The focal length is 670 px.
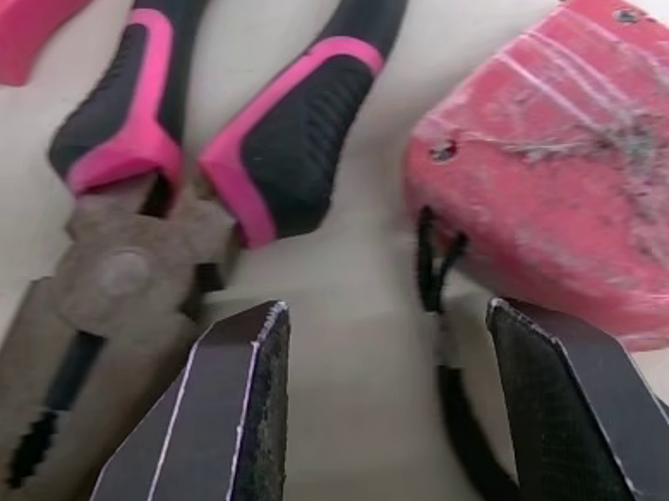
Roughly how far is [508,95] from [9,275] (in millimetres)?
90

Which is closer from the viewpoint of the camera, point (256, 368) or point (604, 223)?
point (256, 368)

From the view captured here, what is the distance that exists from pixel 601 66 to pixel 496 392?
5.9cm

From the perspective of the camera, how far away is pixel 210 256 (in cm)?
10.2

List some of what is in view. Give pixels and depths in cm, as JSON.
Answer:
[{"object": "tape measure", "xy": [632, 206], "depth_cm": 10.1}]

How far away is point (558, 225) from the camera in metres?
0.101

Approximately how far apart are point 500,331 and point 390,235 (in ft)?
0.091

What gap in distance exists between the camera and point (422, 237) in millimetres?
108

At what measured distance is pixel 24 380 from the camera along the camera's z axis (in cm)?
9.0

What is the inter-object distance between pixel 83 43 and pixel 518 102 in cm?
9.4

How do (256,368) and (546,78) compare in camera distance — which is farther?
(546,78)

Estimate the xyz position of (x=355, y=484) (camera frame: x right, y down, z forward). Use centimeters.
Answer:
(0.3, 3.3, 9.5)

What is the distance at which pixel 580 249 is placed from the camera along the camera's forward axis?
9.8cm

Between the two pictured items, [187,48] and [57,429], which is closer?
[57,429]

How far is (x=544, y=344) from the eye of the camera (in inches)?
3.01

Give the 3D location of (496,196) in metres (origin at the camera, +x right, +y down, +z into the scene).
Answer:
(0.025, -0.008, 0.104)

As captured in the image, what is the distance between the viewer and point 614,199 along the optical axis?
103 mm

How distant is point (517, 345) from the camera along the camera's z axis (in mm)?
86
